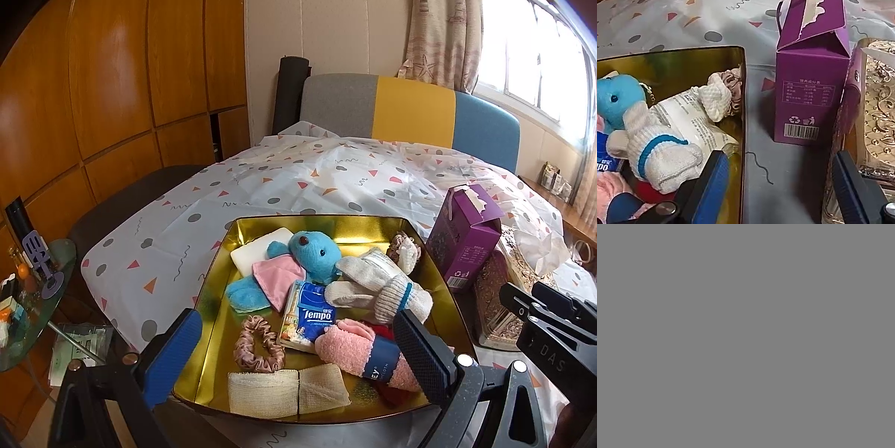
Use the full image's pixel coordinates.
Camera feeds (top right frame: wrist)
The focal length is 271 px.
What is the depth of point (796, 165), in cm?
26.1
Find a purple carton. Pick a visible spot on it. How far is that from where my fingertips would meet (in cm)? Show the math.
Where the fingertips would meet: pixel (781, 158), depth ≈ 12.9 cm
Purple carton: pixel (812, 80), depth ≈ 22.2 cm
Forward = object depth - fingertip depth = 22.2 - 12.9 = 9.3 cm
Right of the fingertips ≈ 2.6 cm
Down from the fingertips ≈ -4.0 cm
Total distance = √(forward² + right² + down²) = √(9.3² + 2.6² + (-4.0)²) = 10.5 cm
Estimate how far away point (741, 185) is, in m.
0.183
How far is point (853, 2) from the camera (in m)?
0.620
